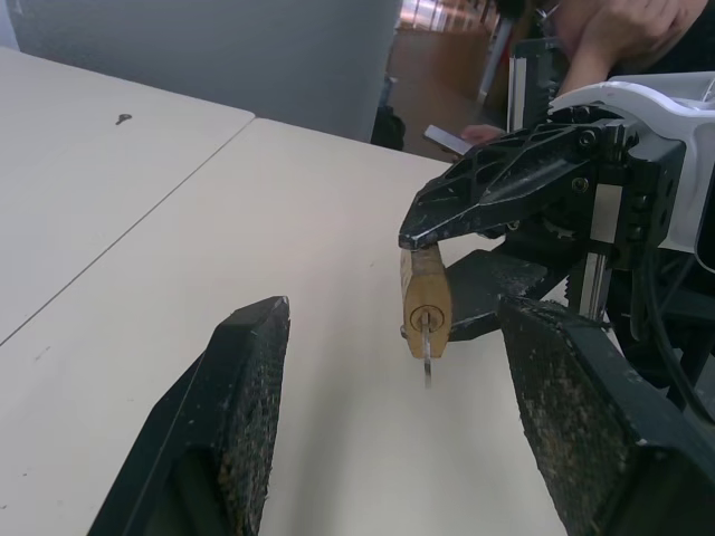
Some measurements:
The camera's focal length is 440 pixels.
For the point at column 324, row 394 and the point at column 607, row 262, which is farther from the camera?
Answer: The point at column 324, row 394.
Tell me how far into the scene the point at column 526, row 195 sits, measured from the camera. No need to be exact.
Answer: Roughly 119 mm.
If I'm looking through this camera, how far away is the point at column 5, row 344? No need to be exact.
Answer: Roughly 238 mm.
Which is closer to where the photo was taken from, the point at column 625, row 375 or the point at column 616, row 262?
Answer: The point at column 625, row 375.
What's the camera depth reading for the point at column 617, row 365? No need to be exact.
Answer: Roughly 65 mm.
